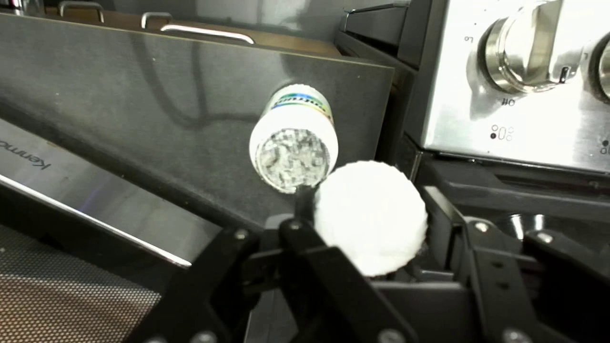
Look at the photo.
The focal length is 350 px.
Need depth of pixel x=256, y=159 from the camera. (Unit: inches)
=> 7.8 in
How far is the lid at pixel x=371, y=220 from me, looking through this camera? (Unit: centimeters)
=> 16.0 cm
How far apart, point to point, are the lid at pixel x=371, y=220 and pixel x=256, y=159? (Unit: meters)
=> 0.076 m
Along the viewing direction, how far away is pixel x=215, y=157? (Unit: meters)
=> 0.311 m
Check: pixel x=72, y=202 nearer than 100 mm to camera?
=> no
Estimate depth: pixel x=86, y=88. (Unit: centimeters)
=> 29.1 cm
